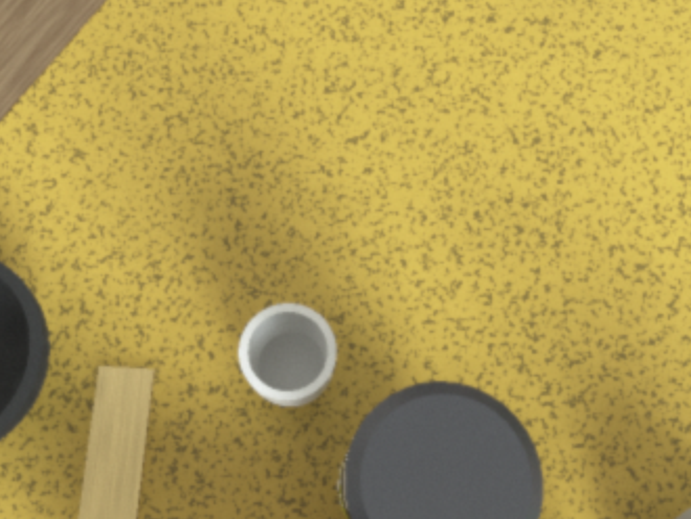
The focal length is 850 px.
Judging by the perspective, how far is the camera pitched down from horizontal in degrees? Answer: 75
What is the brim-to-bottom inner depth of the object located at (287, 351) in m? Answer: 0.04
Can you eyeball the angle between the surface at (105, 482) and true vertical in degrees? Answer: 90
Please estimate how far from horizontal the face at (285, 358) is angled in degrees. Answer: 0
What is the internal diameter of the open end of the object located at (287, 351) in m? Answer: 0.03
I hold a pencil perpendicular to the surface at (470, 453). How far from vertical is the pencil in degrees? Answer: 0
